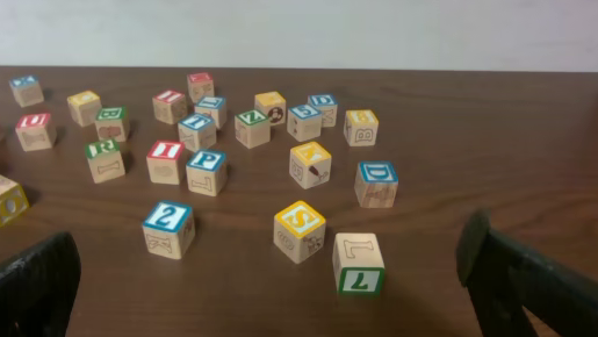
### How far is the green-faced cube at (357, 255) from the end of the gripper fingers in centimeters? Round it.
18 centimetres

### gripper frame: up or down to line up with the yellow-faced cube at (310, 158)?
down

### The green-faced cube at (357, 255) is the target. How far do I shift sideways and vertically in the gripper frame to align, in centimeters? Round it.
right 6 centimetres / down 12 centimetres

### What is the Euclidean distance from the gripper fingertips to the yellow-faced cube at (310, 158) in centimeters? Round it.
26 centimetres

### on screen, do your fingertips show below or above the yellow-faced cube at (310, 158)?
below

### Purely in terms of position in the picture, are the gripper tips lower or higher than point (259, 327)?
higher

